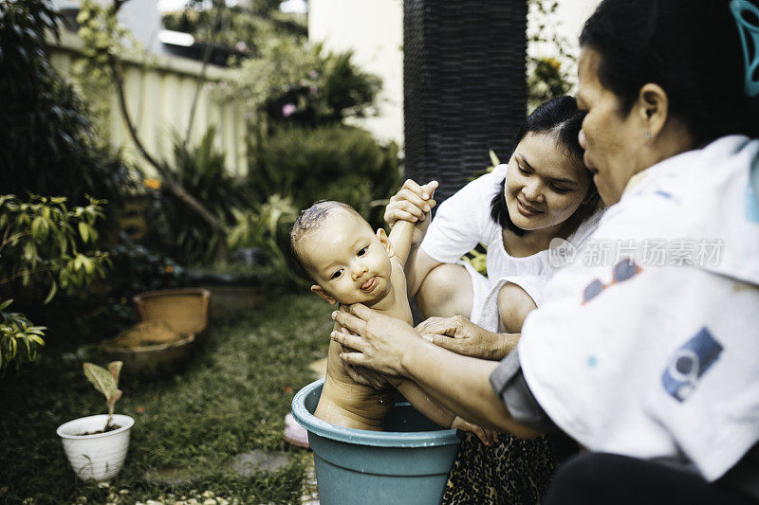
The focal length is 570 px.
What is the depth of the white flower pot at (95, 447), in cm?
245.7
